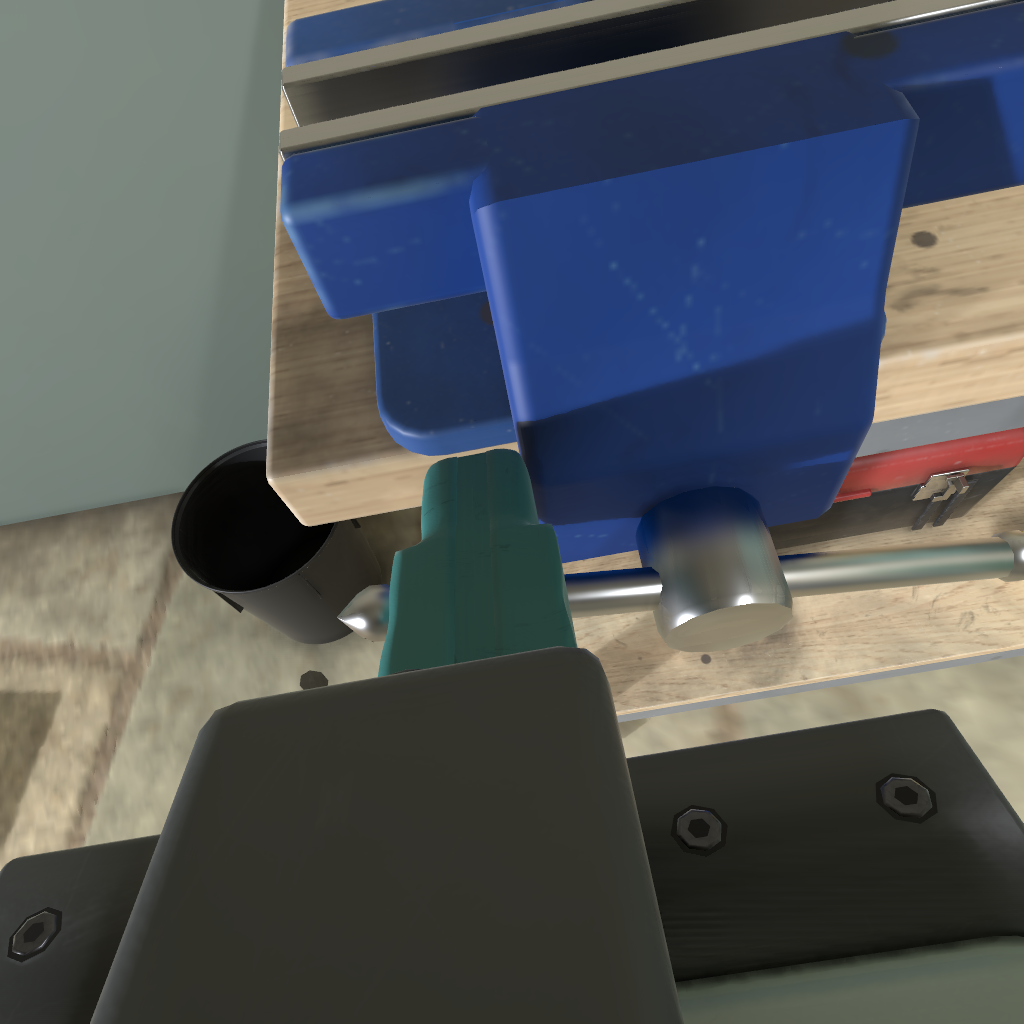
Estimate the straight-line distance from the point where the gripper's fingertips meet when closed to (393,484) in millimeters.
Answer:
118

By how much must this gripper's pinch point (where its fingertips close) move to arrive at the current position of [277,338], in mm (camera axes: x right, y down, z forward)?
(-86, -67, 132)

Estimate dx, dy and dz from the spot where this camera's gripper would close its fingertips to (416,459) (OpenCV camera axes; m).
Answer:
(-0.028, -0.018, 0.100)

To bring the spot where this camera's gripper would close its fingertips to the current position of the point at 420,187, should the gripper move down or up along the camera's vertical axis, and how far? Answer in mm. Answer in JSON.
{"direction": "up", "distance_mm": 55}

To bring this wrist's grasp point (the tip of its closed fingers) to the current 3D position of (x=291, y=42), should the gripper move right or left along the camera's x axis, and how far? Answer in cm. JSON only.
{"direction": "left", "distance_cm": 4.0}

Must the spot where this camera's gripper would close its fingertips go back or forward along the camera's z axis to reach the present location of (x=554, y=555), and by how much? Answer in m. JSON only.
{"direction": "back", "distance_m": 0.041}

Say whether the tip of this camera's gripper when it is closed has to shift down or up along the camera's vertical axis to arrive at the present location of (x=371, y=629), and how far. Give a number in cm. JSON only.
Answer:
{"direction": "down", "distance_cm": 2.5}

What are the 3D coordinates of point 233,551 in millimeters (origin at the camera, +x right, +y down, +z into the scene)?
(-433, 61, 1161)

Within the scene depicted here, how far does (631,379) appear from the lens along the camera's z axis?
0.15 m

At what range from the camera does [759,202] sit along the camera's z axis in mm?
127

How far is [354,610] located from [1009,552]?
15.0cm

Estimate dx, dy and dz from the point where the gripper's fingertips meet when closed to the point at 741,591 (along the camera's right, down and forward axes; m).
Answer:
(0.052, 0.017, -0.006)

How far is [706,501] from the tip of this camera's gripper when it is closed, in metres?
0.05

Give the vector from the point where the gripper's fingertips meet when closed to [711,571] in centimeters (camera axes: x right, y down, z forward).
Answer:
(4.7, 1.3, -0.3)

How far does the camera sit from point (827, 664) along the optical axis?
0.84m

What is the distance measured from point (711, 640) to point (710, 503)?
31 mm

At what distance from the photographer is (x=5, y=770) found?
117.3 centimetres

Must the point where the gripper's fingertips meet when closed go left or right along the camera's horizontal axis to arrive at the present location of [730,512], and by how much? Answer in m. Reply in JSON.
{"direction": "right", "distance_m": 0.053}

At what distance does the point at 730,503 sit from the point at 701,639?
31 mm

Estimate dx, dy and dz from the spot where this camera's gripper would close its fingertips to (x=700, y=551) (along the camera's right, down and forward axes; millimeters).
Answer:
(45, 9, 0)
